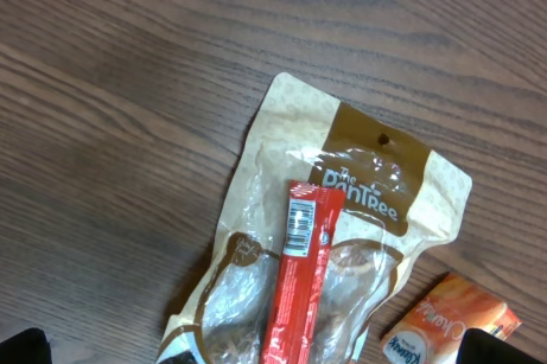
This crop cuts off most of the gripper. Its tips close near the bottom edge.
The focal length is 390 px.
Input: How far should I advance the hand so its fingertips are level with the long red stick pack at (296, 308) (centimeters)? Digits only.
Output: 11.1
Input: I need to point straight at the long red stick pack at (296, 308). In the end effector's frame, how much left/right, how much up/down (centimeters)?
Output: right by 3.0 / down by 8.0
